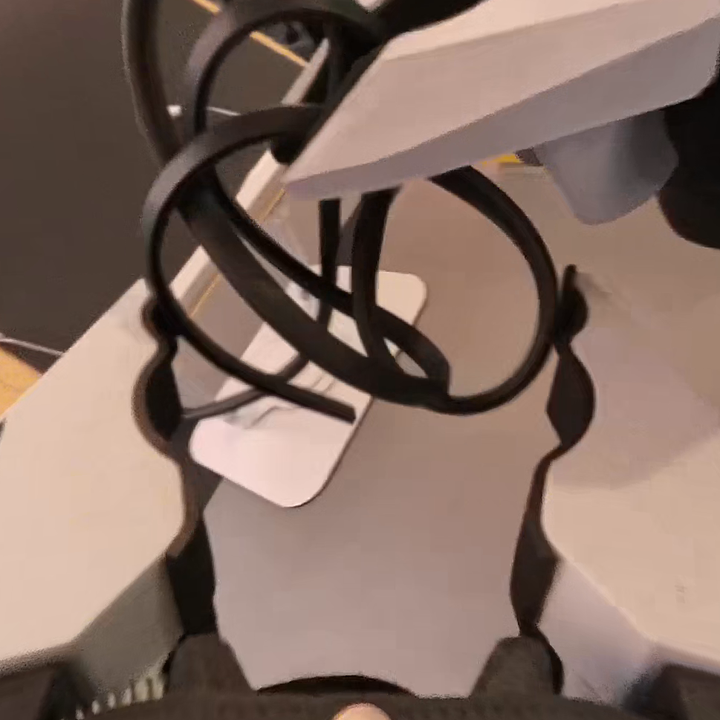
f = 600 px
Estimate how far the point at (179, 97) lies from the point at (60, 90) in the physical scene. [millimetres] Around 82 millimetres.
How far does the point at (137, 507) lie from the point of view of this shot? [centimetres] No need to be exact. Around 8 centimetres.
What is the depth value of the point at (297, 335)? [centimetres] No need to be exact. Around 10 centimetres.
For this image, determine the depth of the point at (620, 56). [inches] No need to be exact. Around 3 inches.
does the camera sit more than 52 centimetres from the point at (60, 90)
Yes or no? No.
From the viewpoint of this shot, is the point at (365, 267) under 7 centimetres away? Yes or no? No.
